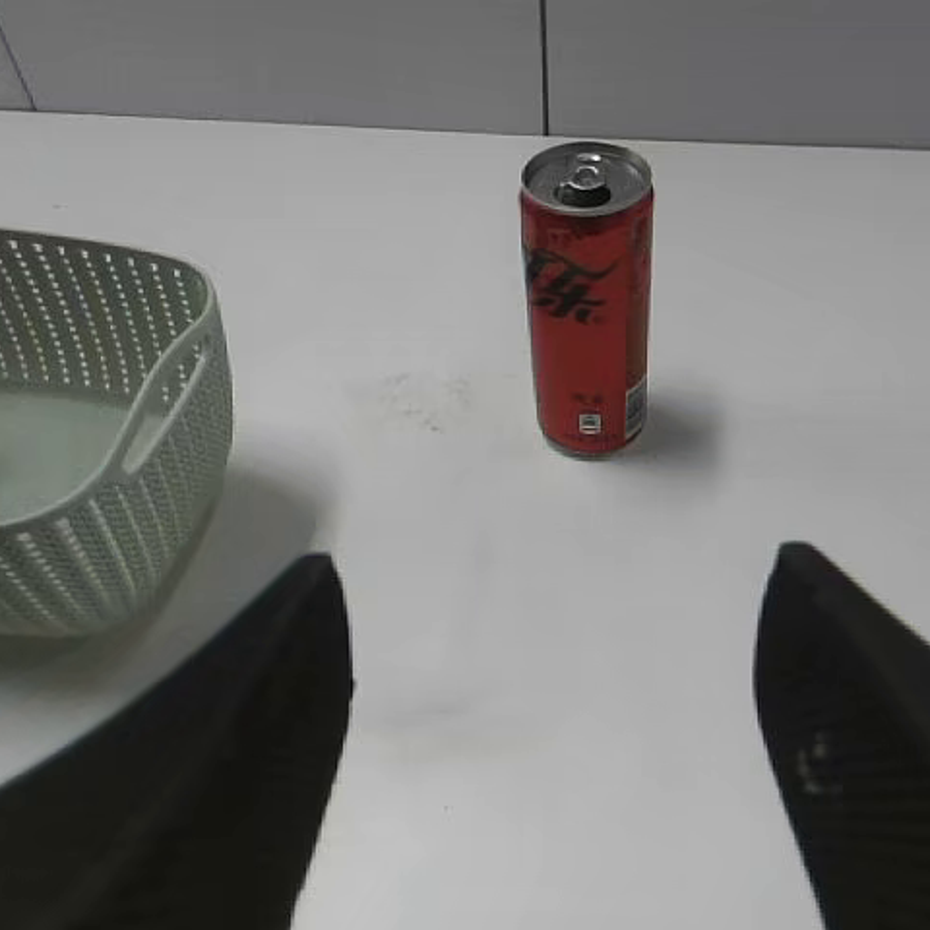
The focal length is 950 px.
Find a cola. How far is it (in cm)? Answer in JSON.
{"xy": [584, 299], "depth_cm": 38.5}
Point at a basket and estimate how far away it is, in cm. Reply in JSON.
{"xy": [61, 504], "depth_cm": 29.7}
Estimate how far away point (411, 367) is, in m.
0.506
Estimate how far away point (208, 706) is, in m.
0.084
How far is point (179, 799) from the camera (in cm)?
7.2
